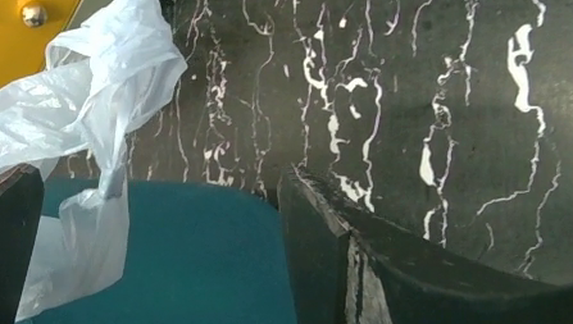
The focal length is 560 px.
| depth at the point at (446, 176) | 38.6 cm |
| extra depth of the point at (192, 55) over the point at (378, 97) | 10.0 cm |
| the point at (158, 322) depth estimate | 25.6 cm |
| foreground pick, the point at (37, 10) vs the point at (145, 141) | the point at (37, 10) |
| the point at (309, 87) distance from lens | 44.1 cm |
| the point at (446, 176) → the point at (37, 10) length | 33.5 cm |
